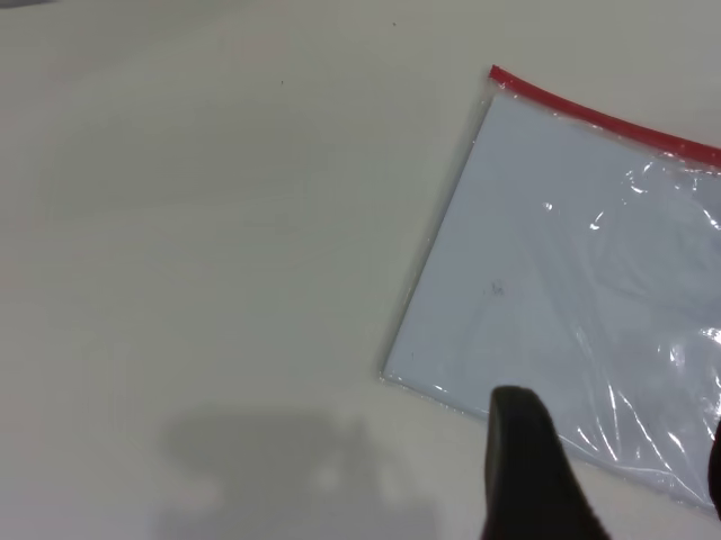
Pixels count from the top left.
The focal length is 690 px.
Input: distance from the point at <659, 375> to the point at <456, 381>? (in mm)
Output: 135
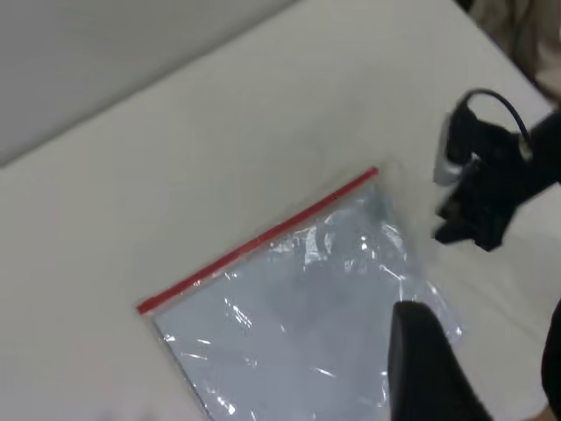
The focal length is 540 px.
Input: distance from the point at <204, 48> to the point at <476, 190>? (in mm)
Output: 385
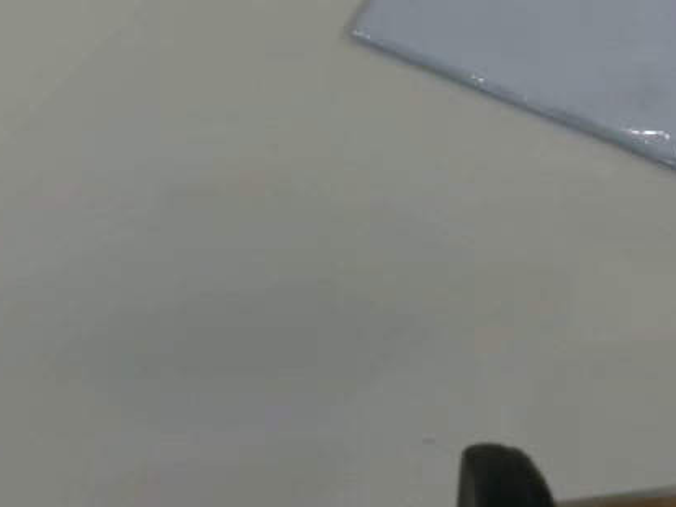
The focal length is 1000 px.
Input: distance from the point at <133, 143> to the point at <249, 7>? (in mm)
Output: 113
